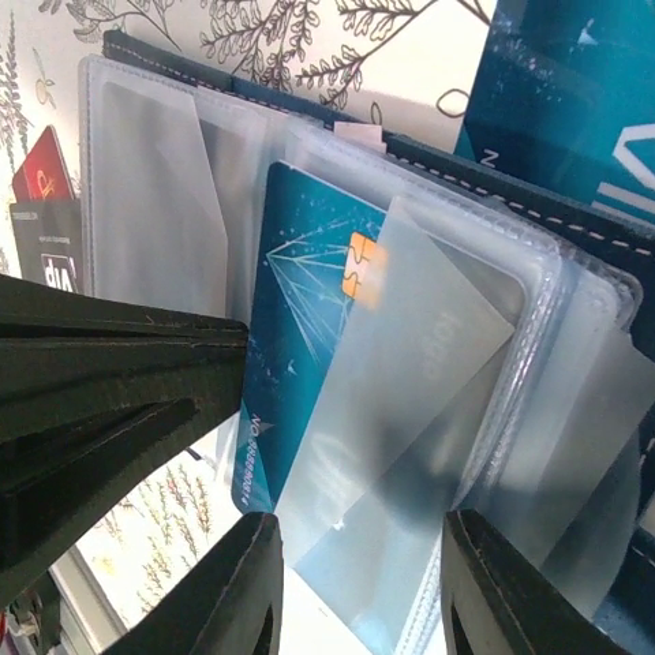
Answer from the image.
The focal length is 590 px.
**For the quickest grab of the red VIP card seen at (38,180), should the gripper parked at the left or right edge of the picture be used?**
left

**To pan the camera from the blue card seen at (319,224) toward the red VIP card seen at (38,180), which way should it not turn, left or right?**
right

